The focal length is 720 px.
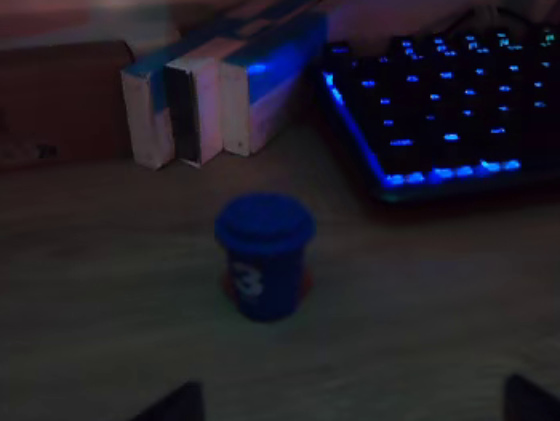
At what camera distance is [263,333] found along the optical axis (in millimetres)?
271

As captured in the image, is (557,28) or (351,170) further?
(557,28)

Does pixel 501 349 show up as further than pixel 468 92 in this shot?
No

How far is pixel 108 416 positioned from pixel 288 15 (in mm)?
268

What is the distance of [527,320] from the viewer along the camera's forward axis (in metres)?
0.272

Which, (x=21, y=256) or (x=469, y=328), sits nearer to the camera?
(x=469, y=328)

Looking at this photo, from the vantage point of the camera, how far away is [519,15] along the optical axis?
1.648 feet

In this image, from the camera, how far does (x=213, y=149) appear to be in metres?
0.387

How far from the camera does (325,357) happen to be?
25.9cm

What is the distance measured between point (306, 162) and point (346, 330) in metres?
0.135

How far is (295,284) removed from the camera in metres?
0.271

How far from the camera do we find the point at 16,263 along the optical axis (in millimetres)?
314

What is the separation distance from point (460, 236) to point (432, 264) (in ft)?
0.086

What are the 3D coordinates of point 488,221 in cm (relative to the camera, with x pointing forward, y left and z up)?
(33.1, -9.7, -0.5)

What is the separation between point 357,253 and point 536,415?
0.680 ft

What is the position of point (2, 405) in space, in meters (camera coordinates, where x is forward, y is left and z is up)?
(0.244, 0.092, -0.065)

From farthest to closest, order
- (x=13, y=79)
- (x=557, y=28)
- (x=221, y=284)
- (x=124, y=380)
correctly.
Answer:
(x=557, y=28) > (x=13, y=79) > (x=221, y=284) > (x=124, y=380)

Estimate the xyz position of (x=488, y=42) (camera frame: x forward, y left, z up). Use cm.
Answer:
(40.6, -11.8, 9.5)

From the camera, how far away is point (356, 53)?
0.396 metres

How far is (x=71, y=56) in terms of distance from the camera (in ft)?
1.199

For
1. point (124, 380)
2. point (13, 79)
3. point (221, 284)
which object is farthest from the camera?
point (13, 79)

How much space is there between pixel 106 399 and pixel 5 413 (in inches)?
1.26

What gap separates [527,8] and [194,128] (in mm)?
271
